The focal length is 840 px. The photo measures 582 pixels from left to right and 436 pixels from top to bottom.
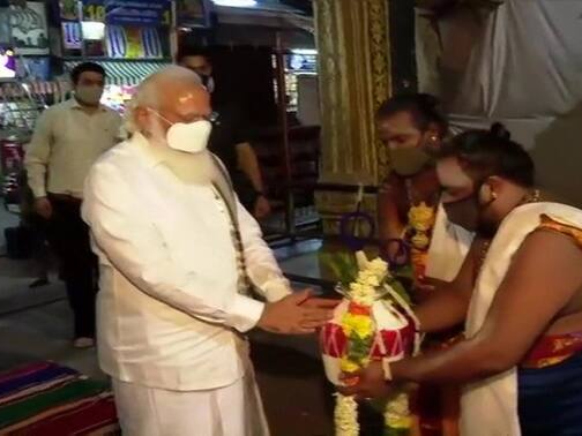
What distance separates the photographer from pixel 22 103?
37.7ft

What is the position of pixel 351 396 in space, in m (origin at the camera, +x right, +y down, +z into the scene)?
(0.16, 0.47, 2.20)

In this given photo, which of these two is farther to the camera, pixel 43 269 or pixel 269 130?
pixel 269 130

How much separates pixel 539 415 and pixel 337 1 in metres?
3.85

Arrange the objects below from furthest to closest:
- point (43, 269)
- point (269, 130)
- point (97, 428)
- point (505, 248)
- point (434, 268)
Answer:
1. point (269, 130)
2. point (43, 269)
3. point (97, 428)
4. point (434, 268)
5. point (505, 248)

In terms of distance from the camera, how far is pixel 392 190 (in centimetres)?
286

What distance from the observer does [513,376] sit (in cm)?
201

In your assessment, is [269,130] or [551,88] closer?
[551,88]

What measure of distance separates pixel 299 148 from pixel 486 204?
6733 mm

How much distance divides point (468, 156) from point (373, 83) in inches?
132

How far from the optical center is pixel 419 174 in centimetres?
271

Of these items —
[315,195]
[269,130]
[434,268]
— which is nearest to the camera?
[434,268]

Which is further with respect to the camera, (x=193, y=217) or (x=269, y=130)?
(x=269, y=130)

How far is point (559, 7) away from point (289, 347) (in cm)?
245

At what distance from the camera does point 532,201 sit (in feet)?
6.65

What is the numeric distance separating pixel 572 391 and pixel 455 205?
1.81 feet

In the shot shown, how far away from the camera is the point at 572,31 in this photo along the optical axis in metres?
4.56

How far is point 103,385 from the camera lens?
342 centimetres

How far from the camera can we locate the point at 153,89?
2262 mm

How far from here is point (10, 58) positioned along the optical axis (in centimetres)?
1119

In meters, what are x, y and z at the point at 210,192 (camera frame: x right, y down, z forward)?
(-0.22, -0.07, 2.32)

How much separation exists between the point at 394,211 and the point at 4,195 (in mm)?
7138

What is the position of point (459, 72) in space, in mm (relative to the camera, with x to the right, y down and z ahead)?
(1045, -909, 5176)
